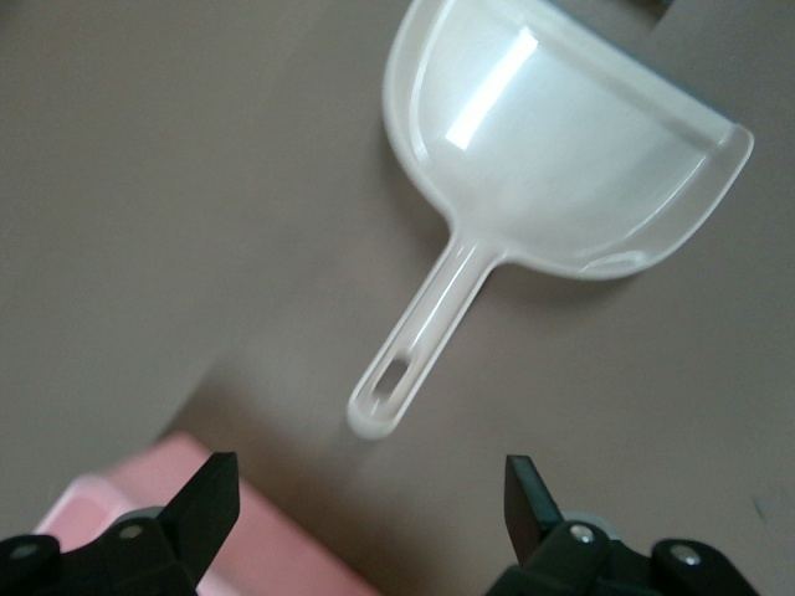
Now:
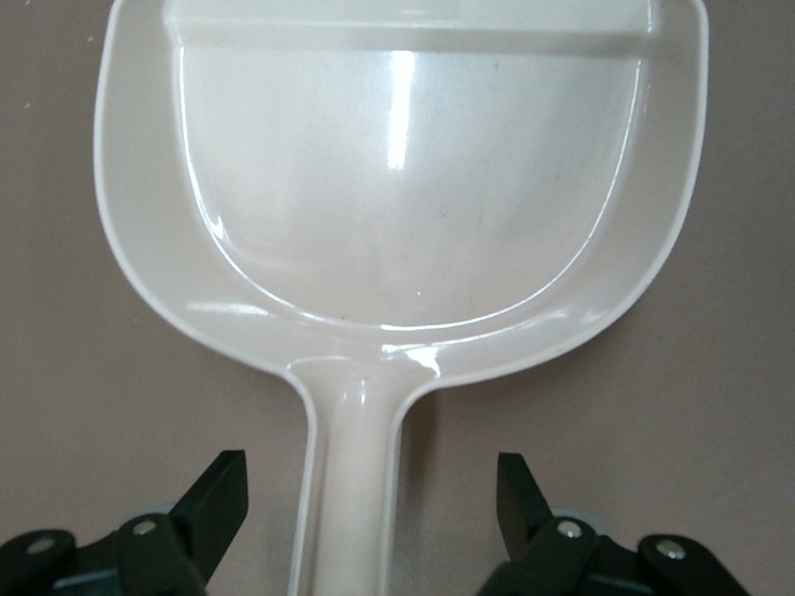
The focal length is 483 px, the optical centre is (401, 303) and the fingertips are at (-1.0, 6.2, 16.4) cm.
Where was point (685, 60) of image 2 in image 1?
[727, 169]
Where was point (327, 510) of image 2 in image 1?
[429, 295]
